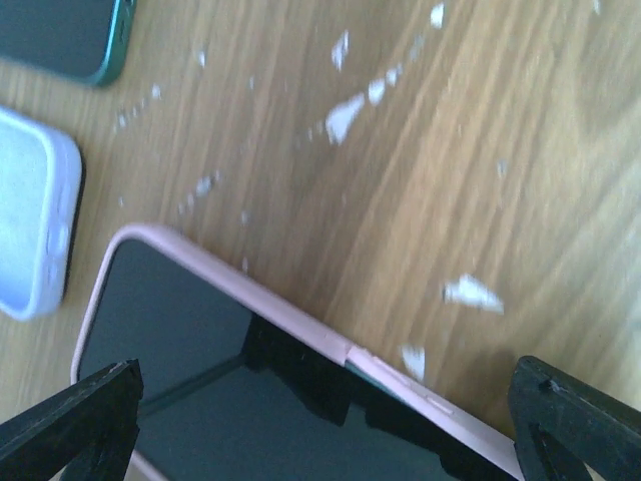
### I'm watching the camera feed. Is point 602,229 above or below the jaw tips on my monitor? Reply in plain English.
Point 602,229 appears above the jaw tips in the image.

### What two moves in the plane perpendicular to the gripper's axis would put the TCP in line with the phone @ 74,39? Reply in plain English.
Go 3.5 inches to the left and 3.1 inches up.

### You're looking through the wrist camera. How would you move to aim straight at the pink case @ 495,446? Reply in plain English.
Roughly 1.7 inches to the right and 0.6 inches down.

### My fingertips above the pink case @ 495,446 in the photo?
Yes.

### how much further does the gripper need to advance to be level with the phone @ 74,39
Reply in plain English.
3.4 inches or so.

